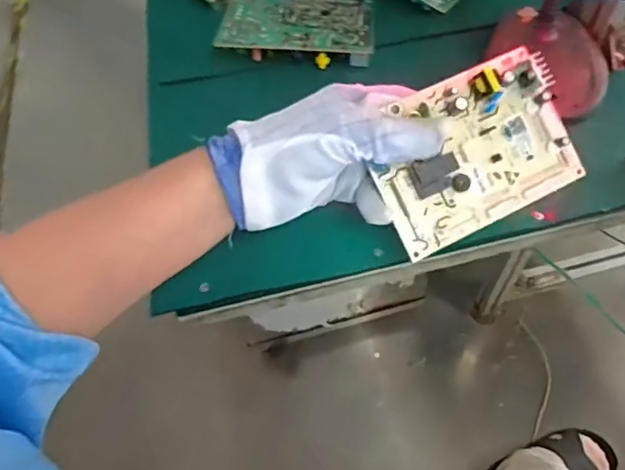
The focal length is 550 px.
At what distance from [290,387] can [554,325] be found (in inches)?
22.28

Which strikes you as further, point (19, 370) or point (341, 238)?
point (341, 238)

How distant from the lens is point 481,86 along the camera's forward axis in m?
0.344

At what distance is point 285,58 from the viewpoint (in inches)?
19.23

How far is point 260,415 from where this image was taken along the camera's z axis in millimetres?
1185

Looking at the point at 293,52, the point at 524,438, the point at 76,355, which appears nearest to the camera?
the point at 76,355

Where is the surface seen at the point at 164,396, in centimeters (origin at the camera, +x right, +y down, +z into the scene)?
(-27.6, 30.3, 112.9)

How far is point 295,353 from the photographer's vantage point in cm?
112.2

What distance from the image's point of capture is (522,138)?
35.7cm

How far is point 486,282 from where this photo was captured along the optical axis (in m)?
1.047

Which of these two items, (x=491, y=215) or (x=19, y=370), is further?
(x=491, y=215)

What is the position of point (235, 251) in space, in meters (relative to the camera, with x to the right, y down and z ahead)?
(-0.051, 0.010, 0.390)

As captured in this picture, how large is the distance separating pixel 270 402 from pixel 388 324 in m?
0.290

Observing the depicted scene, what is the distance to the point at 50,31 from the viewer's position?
1.714 meters

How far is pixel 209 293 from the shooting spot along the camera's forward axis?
0.394 meters

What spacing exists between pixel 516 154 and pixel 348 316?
74.1cm

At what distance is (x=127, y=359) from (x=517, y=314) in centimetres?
77.8

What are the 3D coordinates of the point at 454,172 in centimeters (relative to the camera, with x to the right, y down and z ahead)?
(9.3, -4.1, 34.5)

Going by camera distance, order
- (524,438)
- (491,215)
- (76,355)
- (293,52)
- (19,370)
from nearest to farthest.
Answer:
(19,370) < (76,355) < (491,215) < (293,52) < (524,438)

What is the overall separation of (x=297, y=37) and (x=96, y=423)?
887mm

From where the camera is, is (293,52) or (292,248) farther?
(293,52)

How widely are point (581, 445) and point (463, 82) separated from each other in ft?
2.793

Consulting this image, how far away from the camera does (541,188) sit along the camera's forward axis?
357mm
